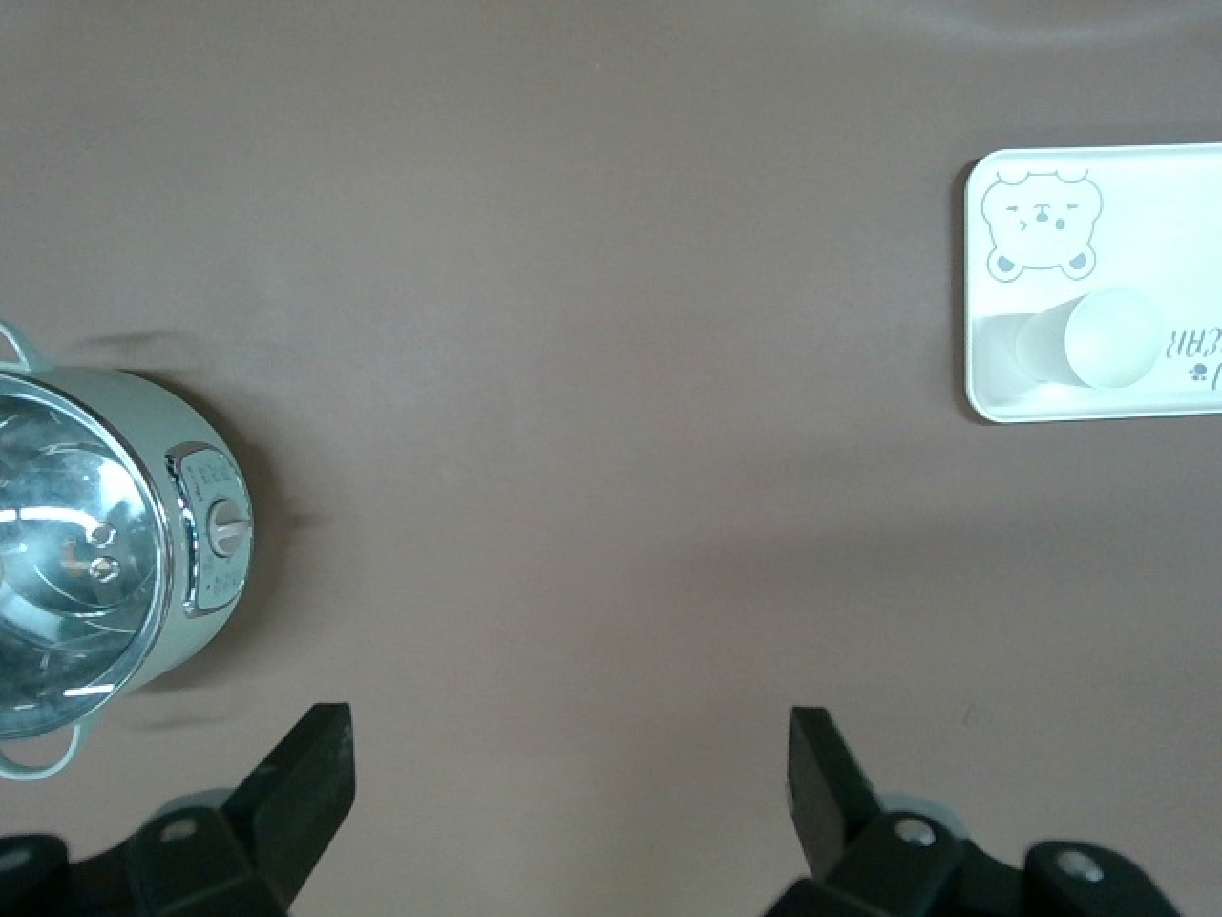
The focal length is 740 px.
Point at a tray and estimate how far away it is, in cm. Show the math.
Pixel: (1148, 201)
Edge pixels: (1092, 148), (1092, 419)
Span in the image = 419 - 148 = 271 px
Actual span ~ 22.3 cm
Depth = focal length * actual span / span in the image = 740 * 22.3 / 271 = 60.9 cm
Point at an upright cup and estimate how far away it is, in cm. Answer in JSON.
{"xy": [1108, 342], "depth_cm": 52.7}
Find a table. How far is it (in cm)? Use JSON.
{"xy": [573, 459], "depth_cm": 61.2}
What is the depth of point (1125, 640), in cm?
64.6
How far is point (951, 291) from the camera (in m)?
0.613
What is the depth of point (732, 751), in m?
0.640
